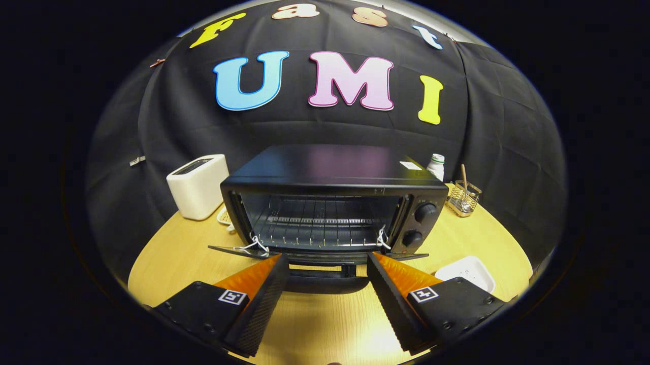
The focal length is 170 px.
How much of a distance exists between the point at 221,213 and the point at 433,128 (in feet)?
3.20

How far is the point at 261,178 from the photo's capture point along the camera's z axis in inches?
8.29

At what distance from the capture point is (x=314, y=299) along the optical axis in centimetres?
21.7

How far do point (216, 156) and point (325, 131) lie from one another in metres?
0.42

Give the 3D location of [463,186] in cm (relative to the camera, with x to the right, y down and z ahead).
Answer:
(47.1, -1.2, 44.0)

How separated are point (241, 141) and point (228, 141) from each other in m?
0.07

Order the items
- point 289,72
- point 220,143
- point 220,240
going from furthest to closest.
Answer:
point 220,143 > point 289,72 > point 220,240

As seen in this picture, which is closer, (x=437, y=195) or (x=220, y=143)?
(x=437, y=195)

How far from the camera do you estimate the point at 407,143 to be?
2.267 feet

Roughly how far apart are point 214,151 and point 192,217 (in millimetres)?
372

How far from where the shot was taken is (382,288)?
3.65 inches

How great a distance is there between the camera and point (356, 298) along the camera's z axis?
219 mm

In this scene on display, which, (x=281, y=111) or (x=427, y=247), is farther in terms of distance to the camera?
(x=281, y=111)

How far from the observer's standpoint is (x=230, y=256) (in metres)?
0.28

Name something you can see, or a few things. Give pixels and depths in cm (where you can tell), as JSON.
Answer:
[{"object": "white bottle", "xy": [435, 166], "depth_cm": 38.0}, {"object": "small wire basket", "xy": [463, 198]}, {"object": "wire rack", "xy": [317, 225]}, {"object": "white toaster", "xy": [198, 185], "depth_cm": 34.3}, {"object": "black toaster oven", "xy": [335, 197]}, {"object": "white dish", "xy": [469, 271]}]

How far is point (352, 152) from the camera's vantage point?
332 mm

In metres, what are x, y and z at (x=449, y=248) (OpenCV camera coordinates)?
(0.292, 0.166, 0.300)

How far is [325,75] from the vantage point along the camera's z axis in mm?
496
